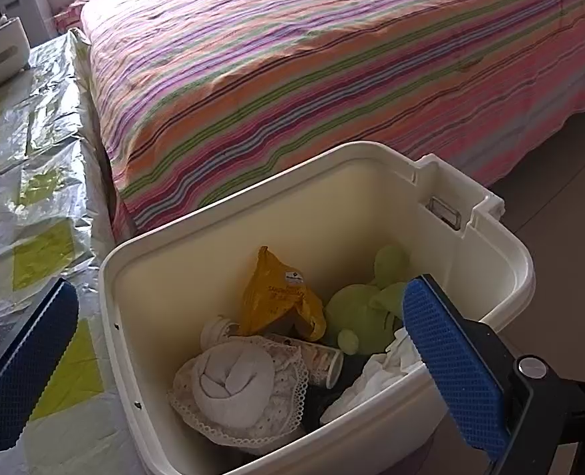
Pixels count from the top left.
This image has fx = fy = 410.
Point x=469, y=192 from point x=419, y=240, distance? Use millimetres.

57 mm

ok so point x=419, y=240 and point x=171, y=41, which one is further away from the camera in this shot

Point x=171, y=41

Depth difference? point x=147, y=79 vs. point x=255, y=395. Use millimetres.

239 mm

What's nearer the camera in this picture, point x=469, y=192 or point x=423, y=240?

Point x=469, y=192

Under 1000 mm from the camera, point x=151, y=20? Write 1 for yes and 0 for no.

1

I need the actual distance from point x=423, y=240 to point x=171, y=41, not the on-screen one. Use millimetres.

481 mm

